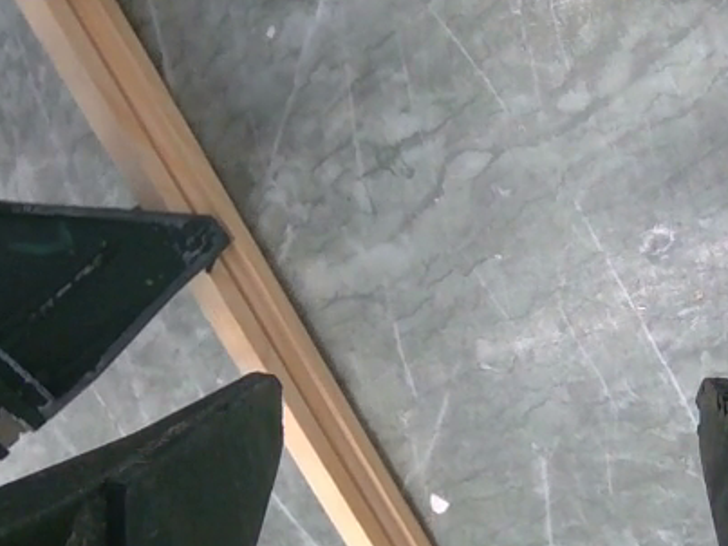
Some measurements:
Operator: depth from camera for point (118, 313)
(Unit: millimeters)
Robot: Close to 266mm.
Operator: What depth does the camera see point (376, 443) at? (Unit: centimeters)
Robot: 31.1cm, roughly.
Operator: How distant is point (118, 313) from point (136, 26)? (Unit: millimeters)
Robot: That's roughly 99mm.
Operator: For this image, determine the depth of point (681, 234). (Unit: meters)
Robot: 0.202m.
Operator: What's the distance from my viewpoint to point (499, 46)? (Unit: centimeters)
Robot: Looks like 21.1cm.
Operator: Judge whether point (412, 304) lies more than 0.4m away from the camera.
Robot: no
